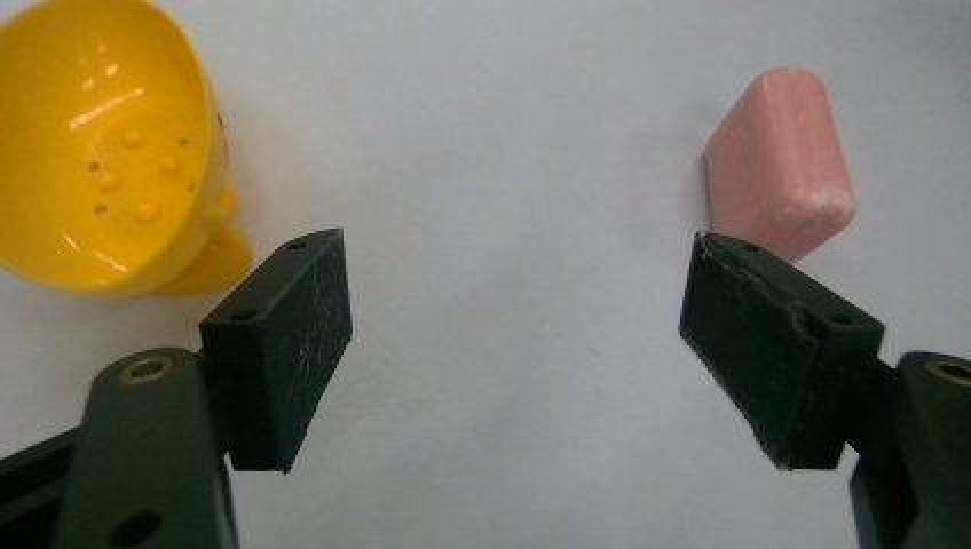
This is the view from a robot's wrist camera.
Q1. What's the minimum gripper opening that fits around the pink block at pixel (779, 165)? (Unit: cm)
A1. 5.5 cm

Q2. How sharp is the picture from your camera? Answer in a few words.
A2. Slightly soft and a bit grainy.

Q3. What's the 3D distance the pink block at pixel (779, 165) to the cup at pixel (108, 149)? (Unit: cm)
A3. 25.2 cm

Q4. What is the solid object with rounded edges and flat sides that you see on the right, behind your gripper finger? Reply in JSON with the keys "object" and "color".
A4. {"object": "block", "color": "pink"}

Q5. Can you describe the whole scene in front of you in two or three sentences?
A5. My two dark gripper fingers are open over a plain, pale surface, with nothing between their tips. A glossy yellow cup-like object with small holes and bumps inside sits at the upper left, partly cut off by the edge of the view. A pink block with rounded edges is at the upper right, partly hidden behind my right finger.

